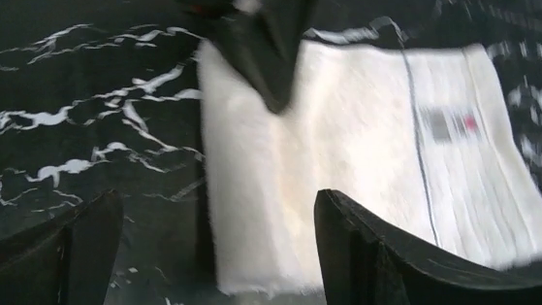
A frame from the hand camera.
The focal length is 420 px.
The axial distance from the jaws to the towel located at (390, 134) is 10.5cm.
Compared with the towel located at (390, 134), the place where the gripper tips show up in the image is lower.
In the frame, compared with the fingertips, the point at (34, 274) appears lower.
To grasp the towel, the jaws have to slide right.
